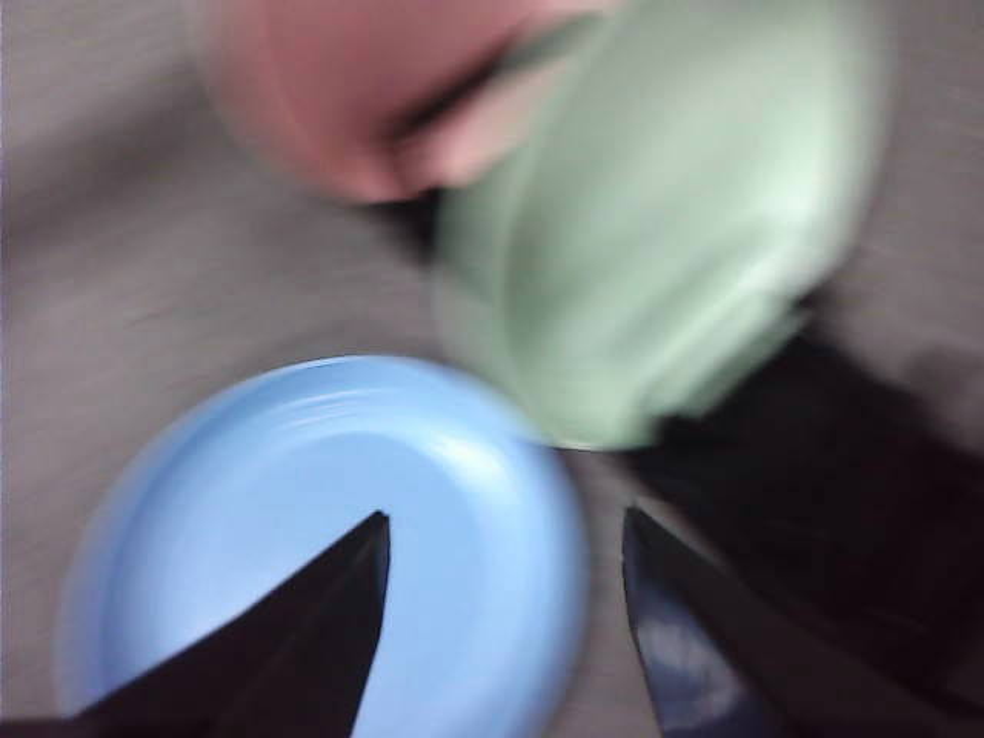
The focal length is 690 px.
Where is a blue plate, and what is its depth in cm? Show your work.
Position in the image: (309, 446)
Opposite edges: (94, 522), (584, 564)
Span in pixels = sqrt((584 - 94)^2 + (564 - 522)^2) = 492 px
True span: about 22.8 cm
Distance = focal length * true span / span in pixels = 690 * 22.8 / 492 = 32.0 cm
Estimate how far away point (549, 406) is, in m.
0.287
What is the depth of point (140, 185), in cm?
38.7
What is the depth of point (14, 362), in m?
0.351
